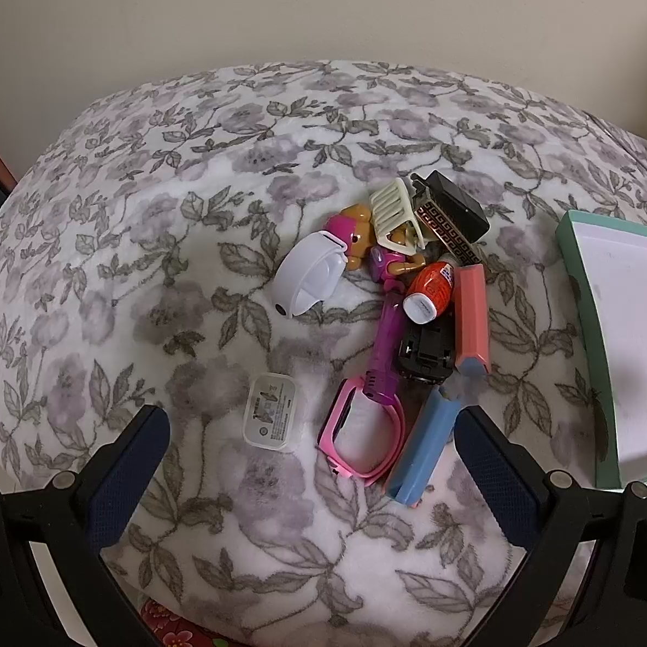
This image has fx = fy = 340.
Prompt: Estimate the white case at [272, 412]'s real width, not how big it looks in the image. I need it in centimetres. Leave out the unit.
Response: 2.7

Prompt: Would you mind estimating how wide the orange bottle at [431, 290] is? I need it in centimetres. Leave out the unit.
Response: 2.8

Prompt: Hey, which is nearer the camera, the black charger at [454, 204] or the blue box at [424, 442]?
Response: blue box

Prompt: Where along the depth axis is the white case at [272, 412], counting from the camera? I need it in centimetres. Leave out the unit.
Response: 17.4

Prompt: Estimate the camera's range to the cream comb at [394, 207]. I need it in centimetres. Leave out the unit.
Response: 21.6

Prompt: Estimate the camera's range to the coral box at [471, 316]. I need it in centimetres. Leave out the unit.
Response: 18.6

